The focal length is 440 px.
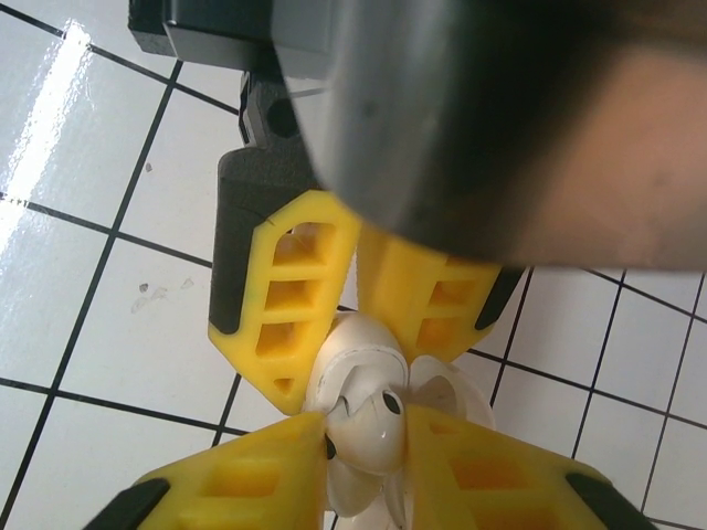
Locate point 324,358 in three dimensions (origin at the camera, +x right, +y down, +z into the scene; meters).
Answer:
(-0.006, 0.019, 0.095)

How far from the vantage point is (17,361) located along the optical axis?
248 millimetres

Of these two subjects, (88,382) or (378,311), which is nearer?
(378,311)

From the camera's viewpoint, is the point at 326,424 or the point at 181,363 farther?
the point at 181,363

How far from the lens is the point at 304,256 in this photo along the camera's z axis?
0.287ft

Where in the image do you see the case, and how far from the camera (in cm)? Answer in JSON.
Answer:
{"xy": [345, 357], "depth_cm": 9.3}

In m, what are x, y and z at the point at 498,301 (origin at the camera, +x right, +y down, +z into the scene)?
(0.035, 0.008, 0.104)

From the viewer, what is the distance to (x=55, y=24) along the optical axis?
0.25 meters

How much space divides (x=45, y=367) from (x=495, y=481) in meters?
0.27

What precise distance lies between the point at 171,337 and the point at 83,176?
0.360 ft

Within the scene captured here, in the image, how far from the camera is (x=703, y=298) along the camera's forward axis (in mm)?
429

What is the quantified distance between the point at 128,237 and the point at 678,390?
50.0 centimetres

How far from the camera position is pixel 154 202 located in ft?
0.88

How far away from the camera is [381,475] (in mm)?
95

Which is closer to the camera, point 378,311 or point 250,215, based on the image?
point 250,215

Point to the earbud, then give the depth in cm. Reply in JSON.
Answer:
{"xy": [378, 430], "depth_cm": 8.3}

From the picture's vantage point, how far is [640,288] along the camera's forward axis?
1.318 feet

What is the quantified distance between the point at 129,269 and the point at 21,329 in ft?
0.22

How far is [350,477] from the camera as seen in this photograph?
0.09 meters
